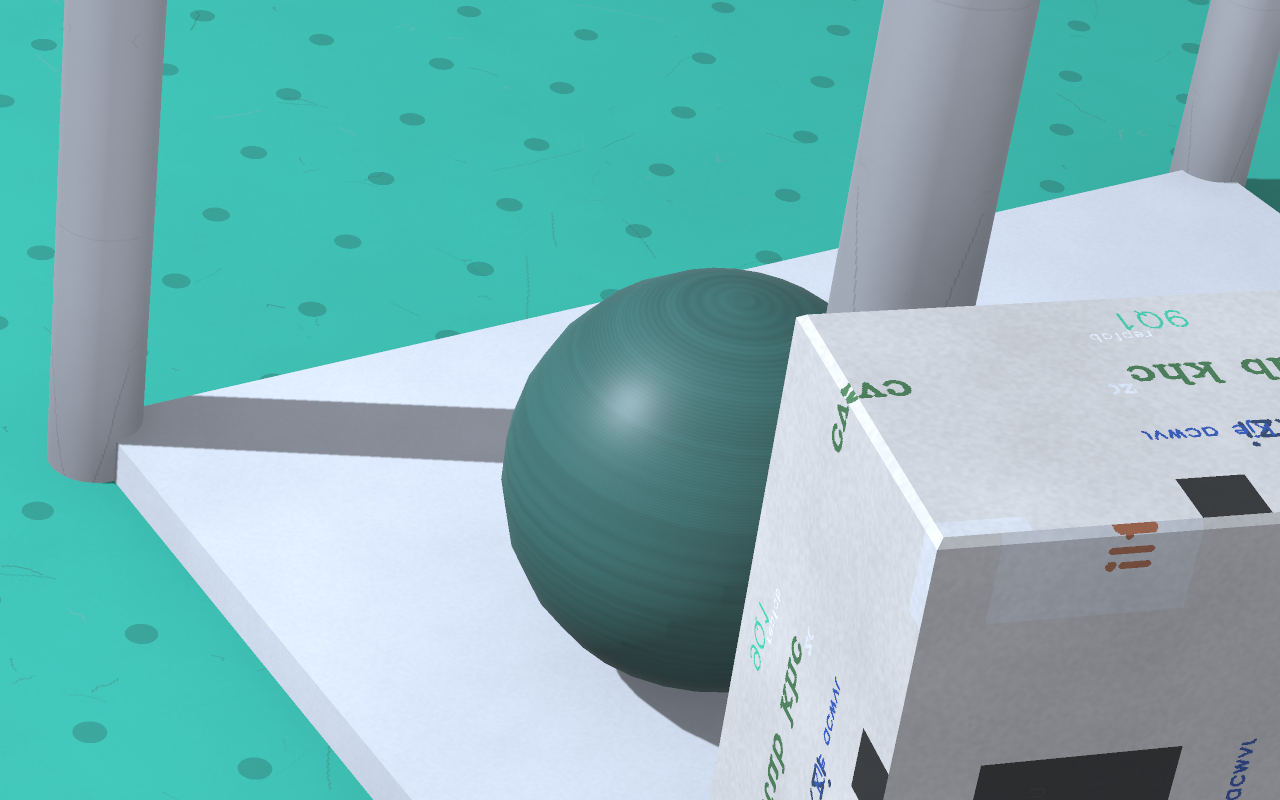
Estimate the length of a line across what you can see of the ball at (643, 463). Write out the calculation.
Real size ≈ 6.2 cm
Endpoints: (594, 655), (693, 269)
Apparent size = sqrt((693 - 594)^2 + (655 - 269)^2) = 398 px
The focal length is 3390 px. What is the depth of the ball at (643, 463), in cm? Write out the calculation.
Distance from the camera = focal length * real size / apparent size = 3390 * 6.2 / 398 = 52.8 cm
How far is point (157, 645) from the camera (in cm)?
54.9
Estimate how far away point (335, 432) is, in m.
0.592
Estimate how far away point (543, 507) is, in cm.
51.5
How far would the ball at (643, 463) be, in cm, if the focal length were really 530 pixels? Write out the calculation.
Distance from the camera = focal length * real size / apparent size = 530 * 6.2 / 398 = 8.3 cm
